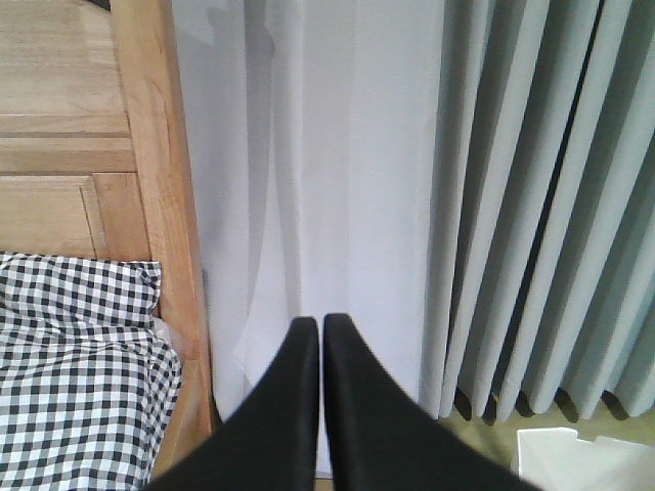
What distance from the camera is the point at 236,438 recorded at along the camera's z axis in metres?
0.070

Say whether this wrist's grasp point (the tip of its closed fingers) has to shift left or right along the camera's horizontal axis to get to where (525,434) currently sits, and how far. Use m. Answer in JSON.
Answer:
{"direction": "right", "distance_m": 0.278}

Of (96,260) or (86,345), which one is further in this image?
(96,260)

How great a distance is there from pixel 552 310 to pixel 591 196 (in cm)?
28.0

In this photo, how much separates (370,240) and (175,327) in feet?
1.182

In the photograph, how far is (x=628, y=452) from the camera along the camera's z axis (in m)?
0.669

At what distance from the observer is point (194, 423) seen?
871 mm

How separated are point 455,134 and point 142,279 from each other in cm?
58.4

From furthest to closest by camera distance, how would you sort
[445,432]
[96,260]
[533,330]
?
1. [533,330]
2. [96,260]
3. [445,432]

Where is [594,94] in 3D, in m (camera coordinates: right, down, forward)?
(0.473, -0.220, 0.869)

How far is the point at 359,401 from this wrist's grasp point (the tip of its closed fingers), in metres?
0.041

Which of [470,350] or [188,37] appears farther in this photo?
[470,350]

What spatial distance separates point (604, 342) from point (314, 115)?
86.6 centimetres

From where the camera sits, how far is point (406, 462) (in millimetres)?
63

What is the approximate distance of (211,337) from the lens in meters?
0.926

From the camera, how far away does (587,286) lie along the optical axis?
1.085 m

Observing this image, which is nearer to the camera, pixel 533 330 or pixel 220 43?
pixel 220 43

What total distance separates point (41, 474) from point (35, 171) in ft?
1.318

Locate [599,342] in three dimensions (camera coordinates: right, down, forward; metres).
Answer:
(0.644, 0.270, 1.162)

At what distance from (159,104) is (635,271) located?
980mm

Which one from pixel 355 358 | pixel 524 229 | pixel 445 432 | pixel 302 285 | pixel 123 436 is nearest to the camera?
pixel 445 432

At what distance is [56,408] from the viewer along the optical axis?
0.602 m

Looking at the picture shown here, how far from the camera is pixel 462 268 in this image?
1.045 m

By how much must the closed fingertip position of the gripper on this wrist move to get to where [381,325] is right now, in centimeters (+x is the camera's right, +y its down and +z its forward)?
(12.1, 15.9, 81.9)

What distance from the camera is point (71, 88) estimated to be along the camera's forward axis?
0.679m

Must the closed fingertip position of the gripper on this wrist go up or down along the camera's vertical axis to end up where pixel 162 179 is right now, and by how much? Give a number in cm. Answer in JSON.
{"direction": "up", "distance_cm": 9.4}

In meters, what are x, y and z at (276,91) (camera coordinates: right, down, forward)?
(-0.061, -0.205, 0.785)
